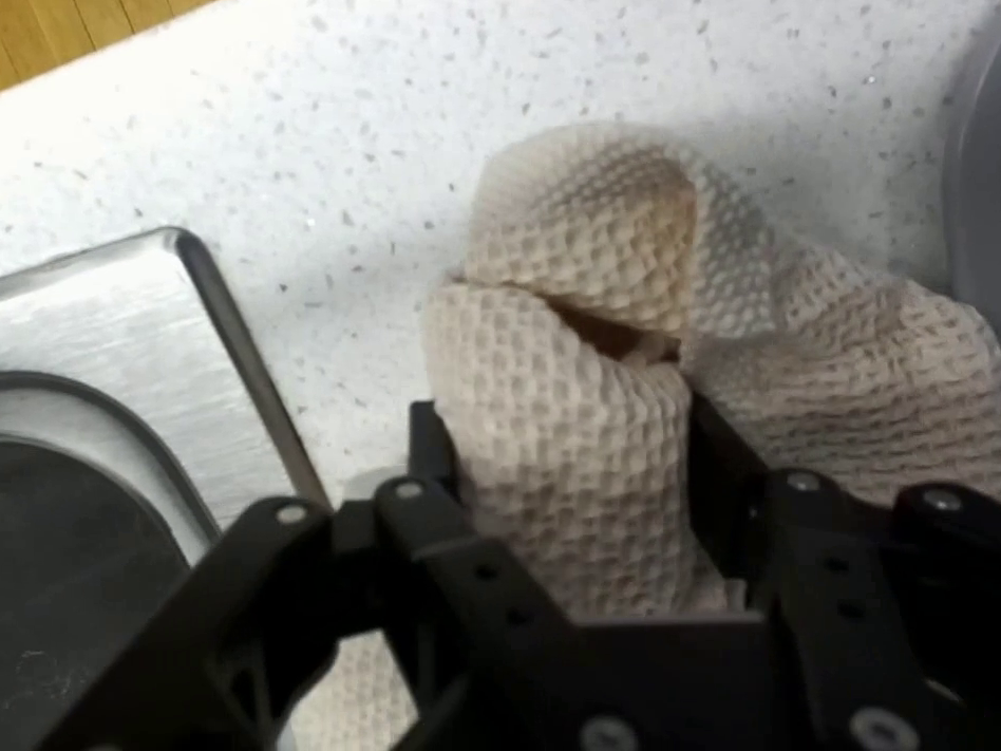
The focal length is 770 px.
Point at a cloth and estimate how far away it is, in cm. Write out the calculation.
Pixel: (568, 392)
Edge pixels: (447, 424), (924, 288)
Apparent span = sqrt((924 - 447)**2 + (424 - 288)**2) = 496 px
Physical span ~ 10.3 cm
Depth = focal length * physical span / apparent span = 770 * 10.3 / 496 = 16.0 cm
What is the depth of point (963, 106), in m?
0.152
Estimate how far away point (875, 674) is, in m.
0.076
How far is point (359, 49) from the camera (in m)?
0.174
